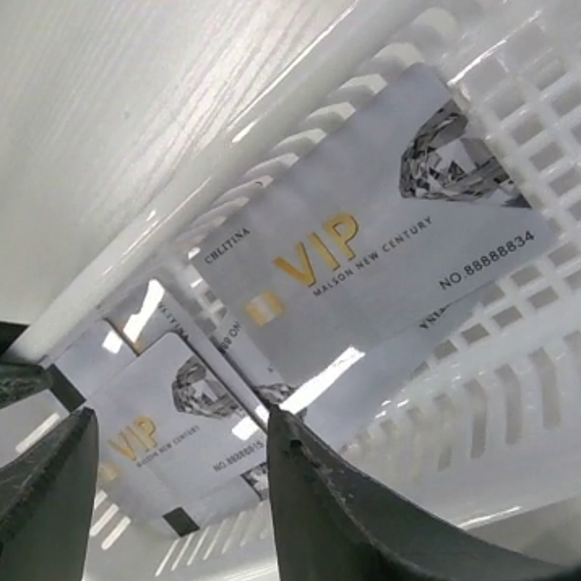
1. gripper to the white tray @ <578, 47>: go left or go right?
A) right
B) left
A)
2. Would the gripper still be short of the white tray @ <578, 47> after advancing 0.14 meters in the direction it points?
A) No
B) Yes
A)
